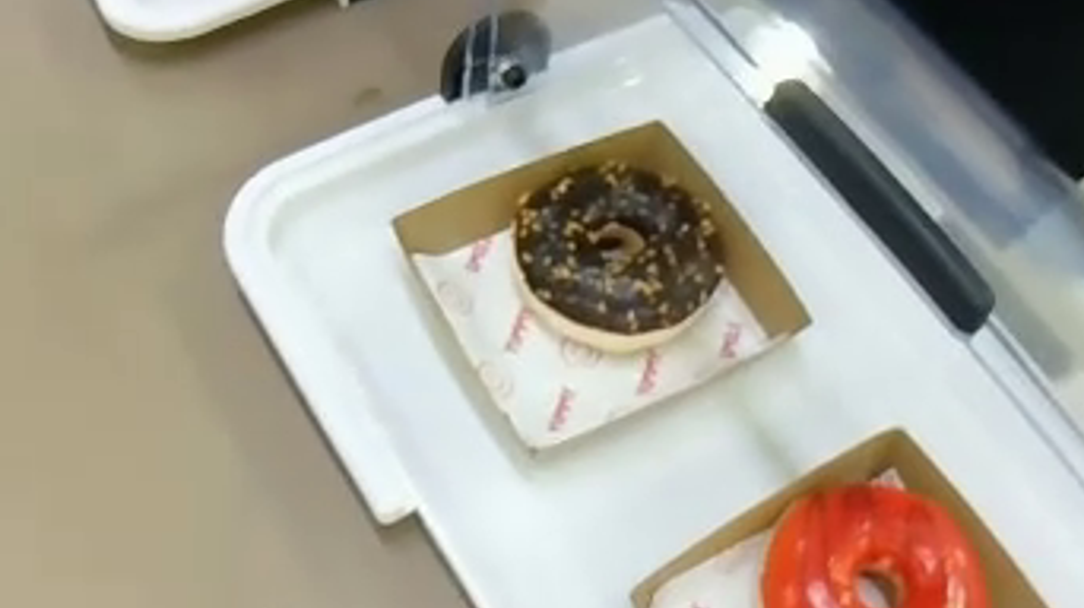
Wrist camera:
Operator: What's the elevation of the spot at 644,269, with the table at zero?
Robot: 4.0 centimetres
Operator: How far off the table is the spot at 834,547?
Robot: 4.2 centimetres
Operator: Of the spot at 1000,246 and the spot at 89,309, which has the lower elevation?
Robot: the spot at 89,309
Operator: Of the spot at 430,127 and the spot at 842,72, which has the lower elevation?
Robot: the spot at 430,127
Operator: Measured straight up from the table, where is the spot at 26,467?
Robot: 0.0 centimetres
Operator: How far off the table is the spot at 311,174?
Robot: 2.4 centimetres
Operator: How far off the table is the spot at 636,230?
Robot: 2.7 centimetres
